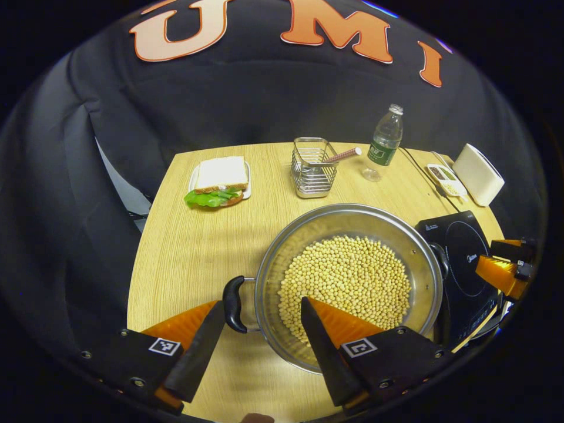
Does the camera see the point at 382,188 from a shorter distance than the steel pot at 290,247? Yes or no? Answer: No.
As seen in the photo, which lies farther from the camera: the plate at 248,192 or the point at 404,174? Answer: The point at 404,174.
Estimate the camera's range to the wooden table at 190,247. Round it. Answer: About 30 centimetres.
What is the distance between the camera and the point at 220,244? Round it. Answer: About 30 centimetres.
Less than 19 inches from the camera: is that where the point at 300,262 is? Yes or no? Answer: Yes.
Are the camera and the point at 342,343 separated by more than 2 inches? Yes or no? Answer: Yes.
